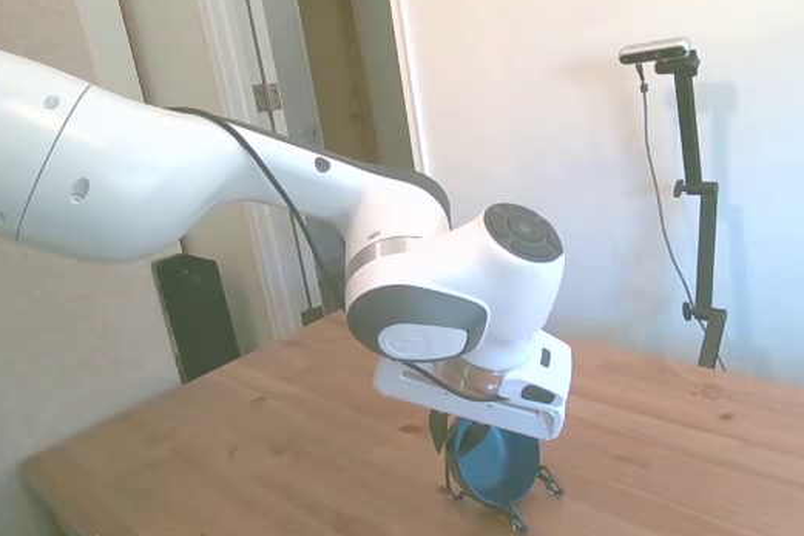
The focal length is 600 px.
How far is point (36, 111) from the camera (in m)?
0.34
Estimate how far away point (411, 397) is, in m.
0.62
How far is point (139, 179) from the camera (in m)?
0.36
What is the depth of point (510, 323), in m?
0.49
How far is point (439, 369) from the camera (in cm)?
58.3
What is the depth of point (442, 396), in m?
0.61
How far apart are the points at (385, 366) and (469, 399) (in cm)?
9.0
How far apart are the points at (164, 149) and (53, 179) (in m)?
0.06
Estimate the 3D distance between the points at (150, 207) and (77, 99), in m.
0.08
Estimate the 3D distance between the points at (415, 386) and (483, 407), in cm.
7.1
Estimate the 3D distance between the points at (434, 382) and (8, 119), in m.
0.41
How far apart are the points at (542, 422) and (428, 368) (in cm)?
12.7
